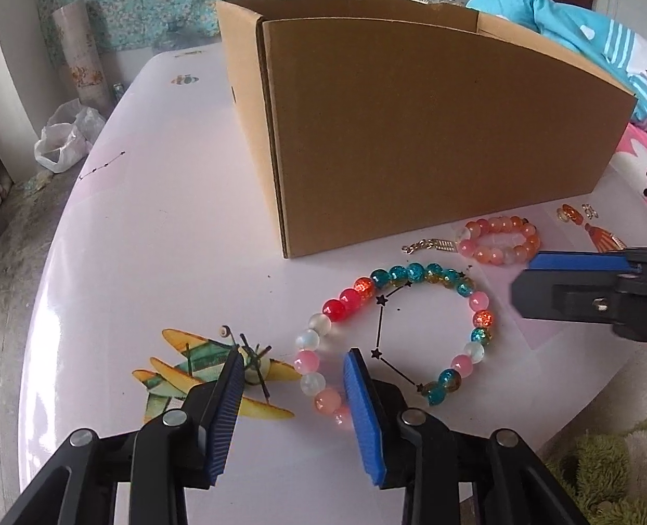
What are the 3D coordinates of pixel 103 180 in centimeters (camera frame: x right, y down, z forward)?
(-18.0, -7.2, 21.2)

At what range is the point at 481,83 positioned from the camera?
10.6 centimetres

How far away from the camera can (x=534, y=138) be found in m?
0.141

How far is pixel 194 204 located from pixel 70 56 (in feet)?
6.098

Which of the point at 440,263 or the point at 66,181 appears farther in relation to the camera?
the point at 66,181

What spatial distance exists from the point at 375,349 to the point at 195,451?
89 millimetres

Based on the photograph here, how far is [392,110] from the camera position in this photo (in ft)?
0.361

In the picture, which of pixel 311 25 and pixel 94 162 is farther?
pixel 94 162

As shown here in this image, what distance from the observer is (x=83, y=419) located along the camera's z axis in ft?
0.330

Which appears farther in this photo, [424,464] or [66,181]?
[66,181]

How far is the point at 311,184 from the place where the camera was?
0.129 m

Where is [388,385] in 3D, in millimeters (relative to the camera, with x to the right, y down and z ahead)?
(22, 40, 97)

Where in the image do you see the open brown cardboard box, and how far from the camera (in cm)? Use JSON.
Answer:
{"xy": [423, 127], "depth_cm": 11.9}

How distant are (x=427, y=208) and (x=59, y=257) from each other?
23.4 cm

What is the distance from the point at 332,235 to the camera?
0.516 ft

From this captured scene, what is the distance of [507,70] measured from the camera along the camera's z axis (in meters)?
0.102

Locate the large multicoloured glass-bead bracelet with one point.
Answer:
[397,324]

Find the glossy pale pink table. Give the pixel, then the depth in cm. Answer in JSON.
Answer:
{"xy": [147, 241], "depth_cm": 16.9}

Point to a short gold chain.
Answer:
(428, 245)

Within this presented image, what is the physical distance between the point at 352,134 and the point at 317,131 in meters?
0.014

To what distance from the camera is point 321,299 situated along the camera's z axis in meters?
0.148
